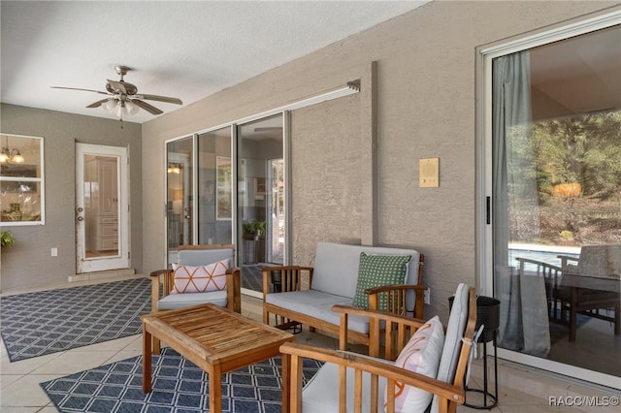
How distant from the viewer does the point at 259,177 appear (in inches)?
177

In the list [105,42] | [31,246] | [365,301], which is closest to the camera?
[365,301]

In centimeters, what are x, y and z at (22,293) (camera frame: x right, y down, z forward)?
(-404, 122, 523)

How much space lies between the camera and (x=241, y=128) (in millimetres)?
4777

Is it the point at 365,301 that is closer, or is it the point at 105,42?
the point at 365,301

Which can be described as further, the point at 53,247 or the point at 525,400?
the point at 53,247

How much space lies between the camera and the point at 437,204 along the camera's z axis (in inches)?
111

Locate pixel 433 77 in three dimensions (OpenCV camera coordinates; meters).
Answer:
(0.94, -0.99, 2.84)

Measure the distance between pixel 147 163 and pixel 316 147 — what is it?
13.3 feet

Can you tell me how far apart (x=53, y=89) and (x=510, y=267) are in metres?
5.51

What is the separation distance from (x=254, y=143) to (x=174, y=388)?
2.90 meters

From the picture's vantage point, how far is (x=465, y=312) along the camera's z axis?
1431 millimetres

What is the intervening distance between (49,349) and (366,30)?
12.7 feet

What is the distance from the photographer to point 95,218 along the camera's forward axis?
20.9 ft

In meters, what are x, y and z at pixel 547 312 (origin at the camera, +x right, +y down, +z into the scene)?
(1.53, 0.69, 2.41)

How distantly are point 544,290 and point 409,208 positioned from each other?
3.50 ft

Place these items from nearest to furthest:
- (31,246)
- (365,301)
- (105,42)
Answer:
(365,301) → (105,42) → (31,246)

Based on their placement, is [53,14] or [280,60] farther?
[280,60]

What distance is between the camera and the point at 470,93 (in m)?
2.64

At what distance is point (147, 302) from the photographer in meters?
4.71

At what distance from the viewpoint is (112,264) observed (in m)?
6.48

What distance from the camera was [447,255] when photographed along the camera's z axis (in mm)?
2777

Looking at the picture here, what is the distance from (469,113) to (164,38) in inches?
106
